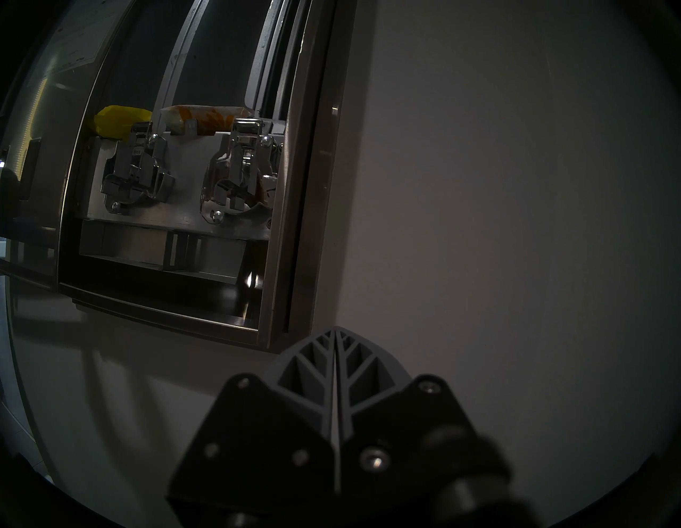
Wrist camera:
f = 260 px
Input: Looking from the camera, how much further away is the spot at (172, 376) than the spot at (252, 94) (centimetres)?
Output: ~4.1 centimetres.
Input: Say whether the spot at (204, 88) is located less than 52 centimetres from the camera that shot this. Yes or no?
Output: Yes.
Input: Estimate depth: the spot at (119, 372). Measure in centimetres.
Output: ~29.5 centimetres.
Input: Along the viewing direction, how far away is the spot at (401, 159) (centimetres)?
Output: ~26.1 centimetres.
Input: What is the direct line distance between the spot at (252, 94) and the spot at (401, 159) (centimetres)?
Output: ~16.7 centimetres.
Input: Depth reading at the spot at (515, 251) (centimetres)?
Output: ~25.4 centimetres.
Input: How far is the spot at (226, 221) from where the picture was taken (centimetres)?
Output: ~23.6 centimetres.
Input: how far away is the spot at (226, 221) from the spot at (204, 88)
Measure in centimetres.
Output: ~15.9 centimetres.
